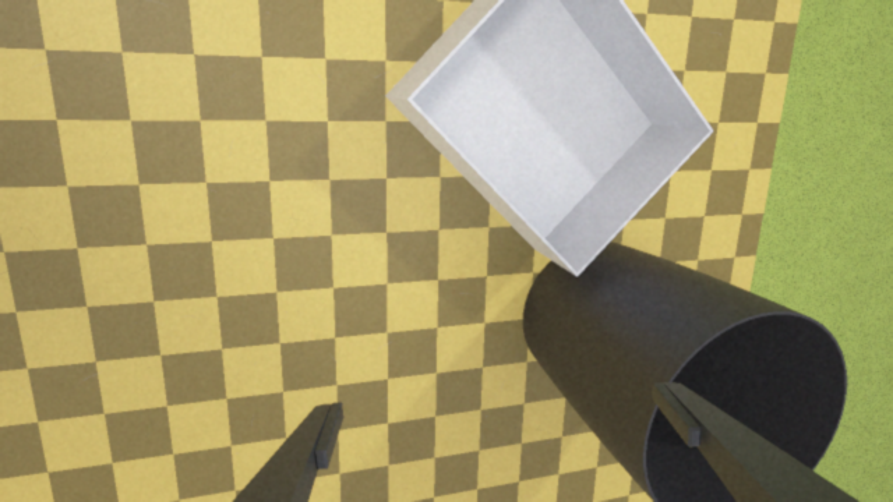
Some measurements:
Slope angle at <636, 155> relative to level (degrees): 90°
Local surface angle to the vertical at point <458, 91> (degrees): 90°
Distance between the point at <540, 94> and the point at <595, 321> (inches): 6.0 inches
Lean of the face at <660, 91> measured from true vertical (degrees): 0°
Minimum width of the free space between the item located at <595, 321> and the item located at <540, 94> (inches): 0.4 inches
